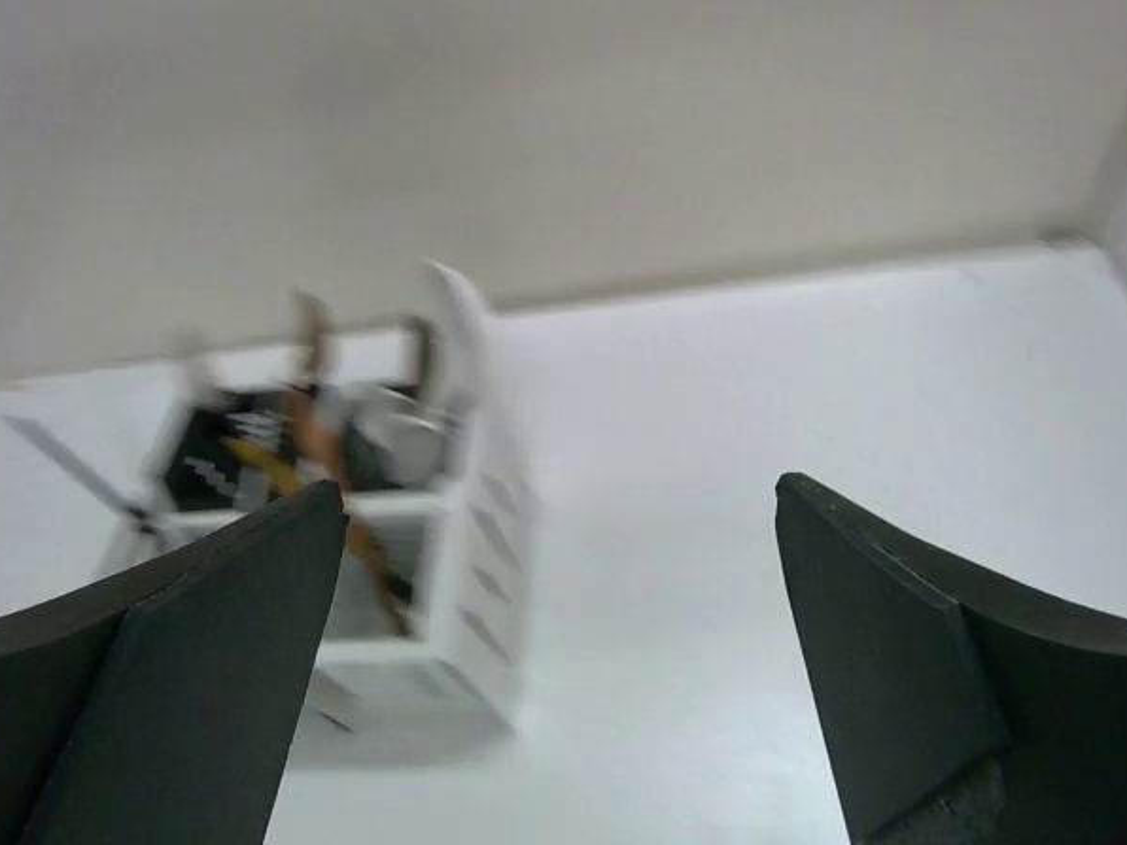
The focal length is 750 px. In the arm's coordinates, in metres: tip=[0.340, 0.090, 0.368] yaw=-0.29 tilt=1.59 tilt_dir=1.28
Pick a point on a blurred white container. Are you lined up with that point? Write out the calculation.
Blurred white container: pixel (471, 571)
Going straight down, the gripper lands at: (687, 839)
Error right in the image: about -0.099 m
Error up in the image: about 0.114 m
Image right, in the arm's axes = (cos(yaw), sin(yaw)) = (cos(-0.29), sin(-0.29)) = (0.958, -0.286)
Image up, in the arm's axes = (-sin(yaw), cos(yaw)) = (0.286, 0.958)
Move = error right * image right + error up * image up = -0.099 * (0.958, -0.286) + 0.114 * (0.286, 0.958) = (-0.062, 0.138) m
New position = tip + move = (0.340, 0.090) + (-0.062, 0.138) = (0.278, 0.228) m
Length of the move = sqrt((-0.062)^2 + 0.138^2) = 0.151 m
Lined up (within 0.02 m)? 0.151 >= 0.02, so no
